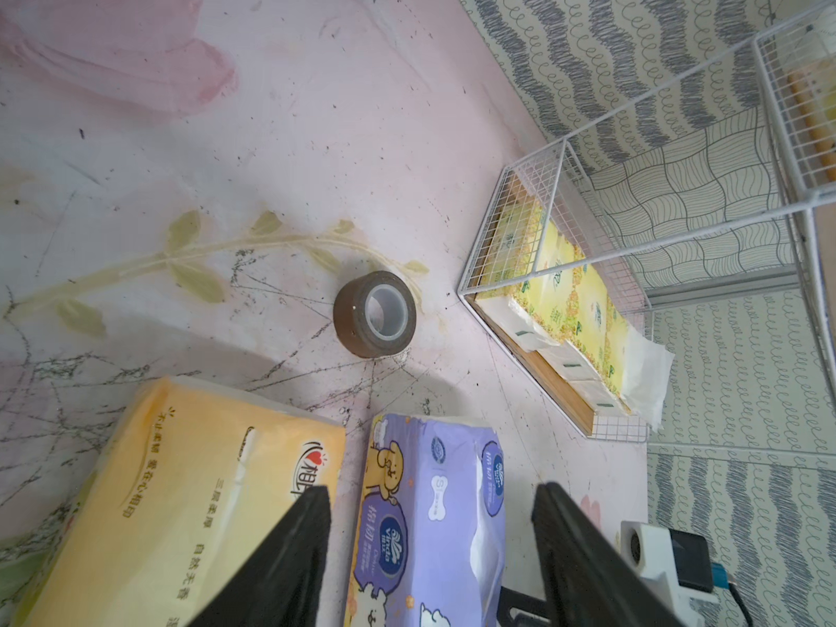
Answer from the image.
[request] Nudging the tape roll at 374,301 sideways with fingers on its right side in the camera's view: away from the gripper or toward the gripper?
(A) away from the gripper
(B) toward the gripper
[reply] A
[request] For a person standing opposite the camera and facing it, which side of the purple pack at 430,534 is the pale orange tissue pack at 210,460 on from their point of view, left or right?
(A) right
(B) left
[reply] A
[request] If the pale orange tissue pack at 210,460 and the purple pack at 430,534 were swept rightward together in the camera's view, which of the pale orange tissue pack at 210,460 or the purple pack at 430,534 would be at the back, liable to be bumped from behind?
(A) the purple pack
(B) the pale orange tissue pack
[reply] B
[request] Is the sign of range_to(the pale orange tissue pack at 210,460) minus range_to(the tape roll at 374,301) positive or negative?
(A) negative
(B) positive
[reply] A
